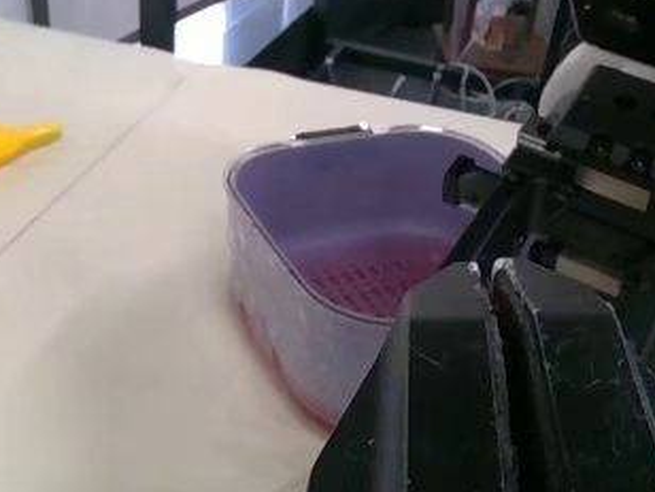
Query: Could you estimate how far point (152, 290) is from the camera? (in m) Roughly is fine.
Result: 0.43 metres.
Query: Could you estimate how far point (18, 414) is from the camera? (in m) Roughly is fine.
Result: 0.35 metres.
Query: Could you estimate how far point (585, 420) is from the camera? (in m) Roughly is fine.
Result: 0.06 metres.
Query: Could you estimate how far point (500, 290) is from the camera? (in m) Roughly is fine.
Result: 0.08 metres.
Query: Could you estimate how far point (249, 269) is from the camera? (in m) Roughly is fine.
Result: 0.37 metres.
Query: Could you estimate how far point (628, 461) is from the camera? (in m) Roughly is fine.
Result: 0.06 metres.
